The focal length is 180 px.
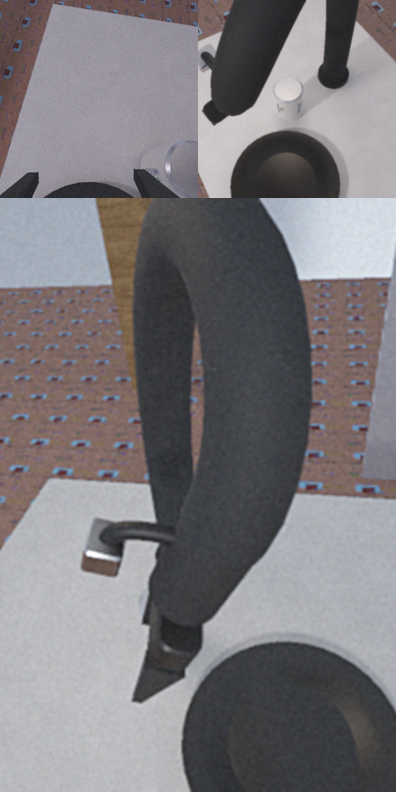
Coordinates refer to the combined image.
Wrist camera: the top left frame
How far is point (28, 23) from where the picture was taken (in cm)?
155.2

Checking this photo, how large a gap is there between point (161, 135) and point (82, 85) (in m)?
0.191

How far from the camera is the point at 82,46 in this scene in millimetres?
421

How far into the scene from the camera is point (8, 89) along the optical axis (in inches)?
51.69

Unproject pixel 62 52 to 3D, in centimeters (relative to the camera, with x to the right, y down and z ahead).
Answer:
(-8.4, -10.6, 40.9)

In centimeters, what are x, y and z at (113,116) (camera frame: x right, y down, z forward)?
(2.9, 3.6, 36.7)

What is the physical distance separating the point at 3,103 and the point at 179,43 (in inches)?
48.14

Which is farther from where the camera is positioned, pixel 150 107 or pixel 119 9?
pixel 119 9

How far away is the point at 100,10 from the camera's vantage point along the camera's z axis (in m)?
1.695

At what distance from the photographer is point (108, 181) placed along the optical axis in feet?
1.056

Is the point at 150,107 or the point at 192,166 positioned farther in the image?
the point at 150,107

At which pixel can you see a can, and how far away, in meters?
(184, 168), 0.236 meters

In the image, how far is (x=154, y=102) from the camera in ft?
1.274

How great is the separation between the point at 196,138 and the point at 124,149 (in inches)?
5.86

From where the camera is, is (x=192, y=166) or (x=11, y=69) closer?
(x=192, y=166)

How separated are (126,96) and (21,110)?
8.56 inches

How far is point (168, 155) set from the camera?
0.243m

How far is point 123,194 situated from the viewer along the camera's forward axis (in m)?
0.299
